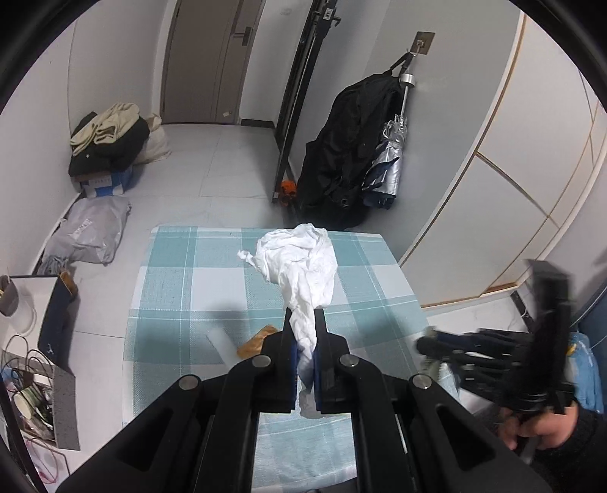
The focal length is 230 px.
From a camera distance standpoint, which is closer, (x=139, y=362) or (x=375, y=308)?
(x=139, y=362)

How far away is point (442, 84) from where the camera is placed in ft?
0.93

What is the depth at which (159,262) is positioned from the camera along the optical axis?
26.1 cm

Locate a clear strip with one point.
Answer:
(222, 341)

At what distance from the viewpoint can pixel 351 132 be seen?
1.279ft

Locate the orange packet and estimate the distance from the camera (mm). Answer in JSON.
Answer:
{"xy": [255, 341], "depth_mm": 226}

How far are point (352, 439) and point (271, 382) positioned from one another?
0.19 metres

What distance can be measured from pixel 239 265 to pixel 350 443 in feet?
0.82

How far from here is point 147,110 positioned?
1282mm

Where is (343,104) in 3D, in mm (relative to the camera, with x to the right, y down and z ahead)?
(92, -345, 435)

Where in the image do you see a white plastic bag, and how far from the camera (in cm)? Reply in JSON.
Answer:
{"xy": [300, 262], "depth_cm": 12.1}

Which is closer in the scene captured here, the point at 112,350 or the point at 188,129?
the point at 112,350

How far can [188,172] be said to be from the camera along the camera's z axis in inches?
42.97

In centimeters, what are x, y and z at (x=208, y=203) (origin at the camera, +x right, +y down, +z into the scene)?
(-41.6, -24.1, 95.0)

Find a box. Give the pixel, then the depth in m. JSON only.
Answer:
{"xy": [110, 183], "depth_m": 0.776}

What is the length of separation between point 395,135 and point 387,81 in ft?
0.41

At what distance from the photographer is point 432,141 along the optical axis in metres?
0.34

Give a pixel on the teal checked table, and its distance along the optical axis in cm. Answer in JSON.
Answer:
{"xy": [182, 288], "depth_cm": 24.9}

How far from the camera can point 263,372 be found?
68mm

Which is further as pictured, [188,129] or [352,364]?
[188,129]

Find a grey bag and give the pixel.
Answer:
(91, 231)

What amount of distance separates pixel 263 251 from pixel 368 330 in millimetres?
204

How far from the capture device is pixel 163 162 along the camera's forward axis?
110.8cm
